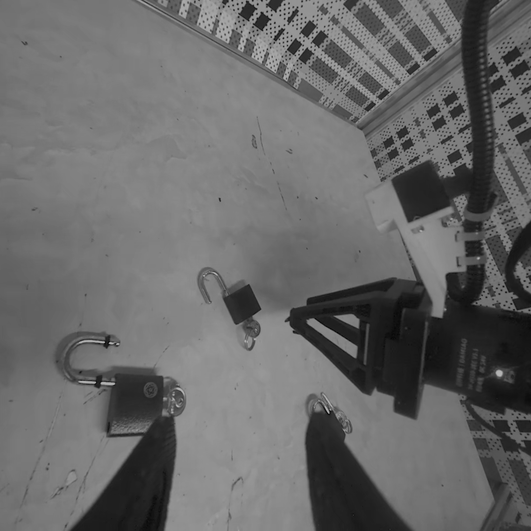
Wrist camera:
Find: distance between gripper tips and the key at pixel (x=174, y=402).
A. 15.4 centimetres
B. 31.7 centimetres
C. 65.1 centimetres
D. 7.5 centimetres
A
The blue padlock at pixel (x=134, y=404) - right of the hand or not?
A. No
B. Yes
A
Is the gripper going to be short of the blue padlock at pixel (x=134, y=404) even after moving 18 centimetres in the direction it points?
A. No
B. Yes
A
